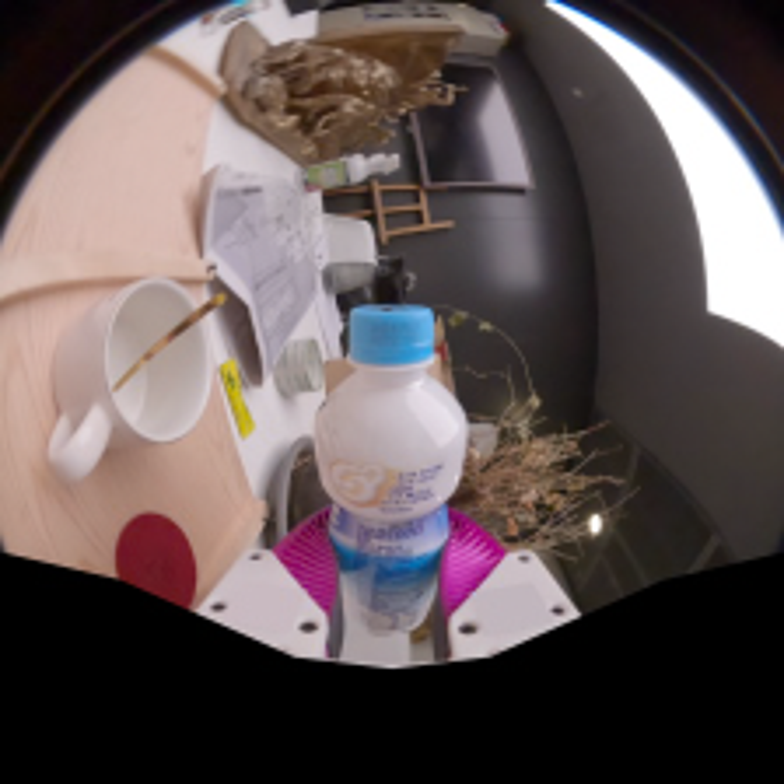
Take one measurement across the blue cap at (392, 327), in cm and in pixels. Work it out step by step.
Actual size ≈ 1.5 cm
Opposite edges: (392, 306), (392, 362)
Apparent size = 362 − 306 = 56 px
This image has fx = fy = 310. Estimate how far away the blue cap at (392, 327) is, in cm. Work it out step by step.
Distance = focal length × actual size ÷ apparent size = 310 × 1.5 ÷ 56 = 8.3 cm
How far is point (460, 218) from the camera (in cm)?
205.8
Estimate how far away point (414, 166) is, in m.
1.89
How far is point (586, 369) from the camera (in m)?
2.46
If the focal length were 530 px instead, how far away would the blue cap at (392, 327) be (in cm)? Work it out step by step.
Distance = focal length × actual size ÷ apparent size = 530 × 1.5 ÷ 56 = 14.2 cm
